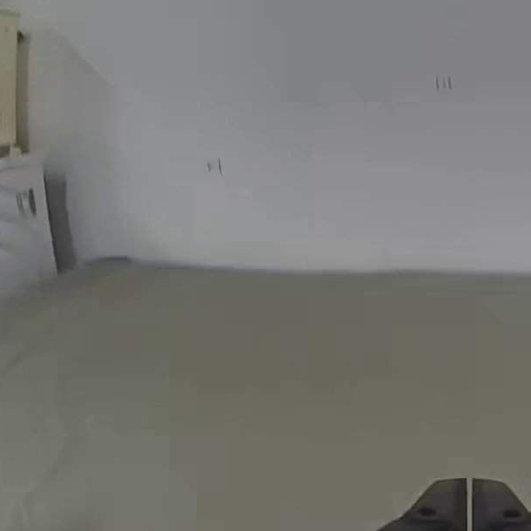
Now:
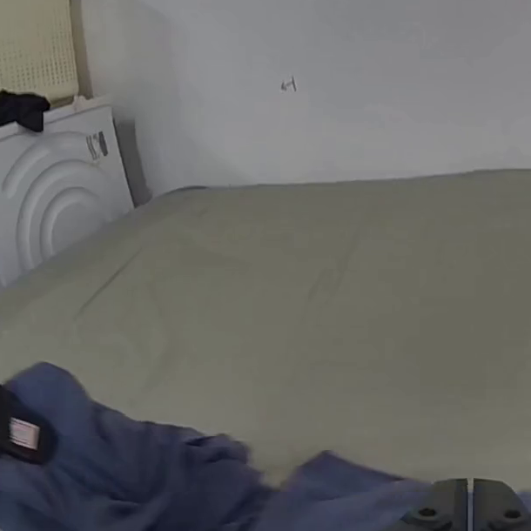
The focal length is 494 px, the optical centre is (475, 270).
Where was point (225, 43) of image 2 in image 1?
[158, 115]
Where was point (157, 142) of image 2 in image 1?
[86, 204]
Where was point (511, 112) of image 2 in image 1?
[429, 212]
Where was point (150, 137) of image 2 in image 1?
[80, 197]
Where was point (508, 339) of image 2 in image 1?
[388, 469]
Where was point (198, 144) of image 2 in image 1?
[124, 213]
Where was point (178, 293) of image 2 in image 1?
[85, 382]
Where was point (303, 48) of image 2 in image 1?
[232, 130]
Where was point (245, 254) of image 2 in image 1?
[152, 346]
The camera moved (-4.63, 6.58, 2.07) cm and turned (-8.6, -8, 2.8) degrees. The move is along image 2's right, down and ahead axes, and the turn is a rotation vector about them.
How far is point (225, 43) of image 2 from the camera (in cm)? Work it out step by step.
Same point in image 1: (158, 115)
Lens distortion: too large to triangulate
Depth by eye ≈ 120.8 cm
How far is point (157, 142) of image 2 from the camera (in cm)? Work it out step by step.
Same point in image 1: (86, 204)
Lens distortion: too large to triangulate
Depth by eye ≈ 136.3 cm
